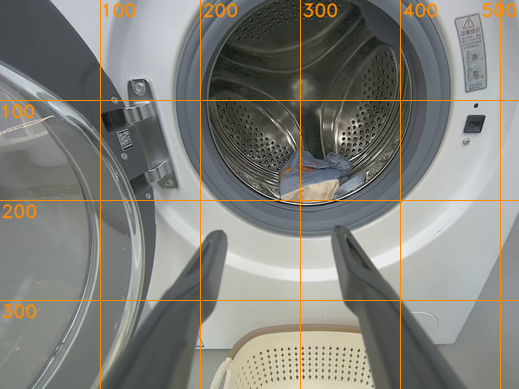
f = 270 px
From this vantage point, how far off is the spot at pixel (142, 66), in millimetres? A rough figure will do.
about 294 millimetres
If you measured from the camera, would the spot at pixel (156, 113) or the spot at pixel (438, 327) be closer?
the spot at pixel (156, 113)
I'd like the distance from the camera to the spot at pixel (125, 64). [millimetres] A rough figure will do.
about 293 millimetres
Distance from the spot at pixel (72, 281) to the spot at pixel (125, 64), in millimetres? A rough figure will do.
about 224 millimetres
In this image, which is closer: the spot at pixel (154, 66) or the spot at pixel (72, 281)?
the spot at pixel (72, 281)
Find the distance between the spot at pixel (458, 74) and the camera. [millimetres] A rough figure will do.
about 260 millimetres
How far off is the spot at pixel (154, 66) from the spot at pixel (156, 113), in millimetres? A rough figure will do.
about 52 millimetres
